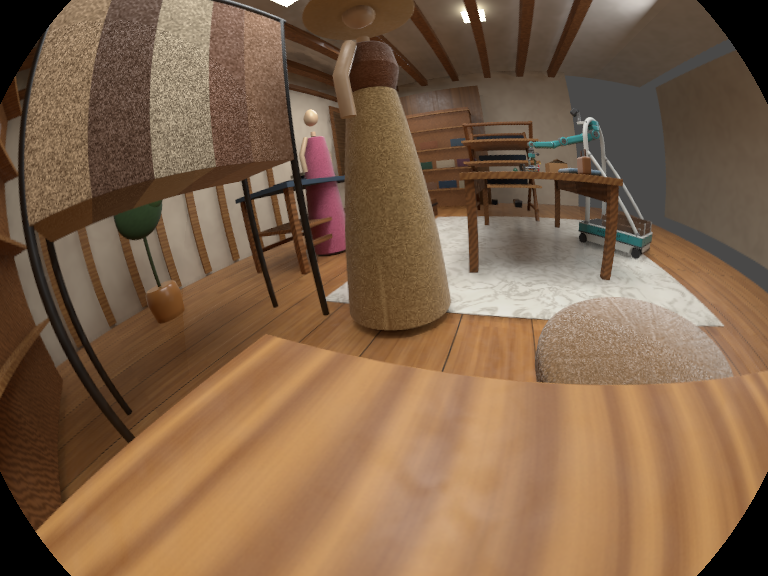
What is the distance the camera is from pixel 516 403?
128 mm

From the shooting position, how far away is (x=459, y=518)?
75mm

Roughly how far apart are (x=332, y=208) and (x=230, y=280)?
59.38 inches

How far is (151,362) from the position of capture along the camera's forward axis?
1205 millimetres

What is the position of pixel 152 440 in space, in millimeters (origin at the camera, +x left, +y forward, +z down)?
(172, 110, 113)

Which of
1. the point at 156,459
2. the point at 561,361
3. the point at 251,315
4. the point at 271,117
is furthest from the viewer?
the point at 251,315

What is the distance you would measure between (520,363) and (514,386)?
3.153ft

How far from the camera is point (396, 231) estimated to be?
110.8 centimetres

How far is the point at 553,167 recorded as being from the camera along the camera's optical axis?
2.114 metres

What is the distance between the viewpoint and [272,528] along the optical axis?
7.3cm

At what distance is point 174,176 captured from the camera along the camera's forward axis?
67.1 centimetres

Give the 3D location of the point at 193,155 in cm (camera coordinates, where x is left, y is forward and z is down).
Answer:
(73.0, 69.9, -50.8)

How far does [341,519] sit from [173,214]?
396.0cm

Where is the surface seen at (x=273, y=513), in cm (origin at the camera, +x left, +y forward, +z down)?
(5.3, 8.1, 10.8)

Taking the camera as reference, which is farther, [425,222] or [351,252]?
[351,252]

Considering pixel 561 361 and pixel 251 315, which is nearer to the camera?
pixel 561 361

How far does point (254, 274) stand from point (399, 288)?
226.9 centimetres

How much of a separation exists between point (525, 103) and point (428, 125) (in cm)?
282.0

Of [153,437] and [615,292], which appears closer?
[153,437]

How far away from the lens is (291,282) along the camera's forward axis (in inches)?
89.95

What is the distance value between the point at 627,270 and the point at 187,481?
2.599 meters

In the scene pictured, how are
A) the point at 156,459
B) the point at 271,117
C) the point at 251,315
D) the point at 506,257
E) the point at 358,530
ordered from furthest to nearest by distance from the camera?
the point at 506,257, the point at 251,315, the point at 271,117, the point at 156,459, the point at 358,530

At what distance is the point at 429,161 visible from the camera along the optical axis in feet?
18.327
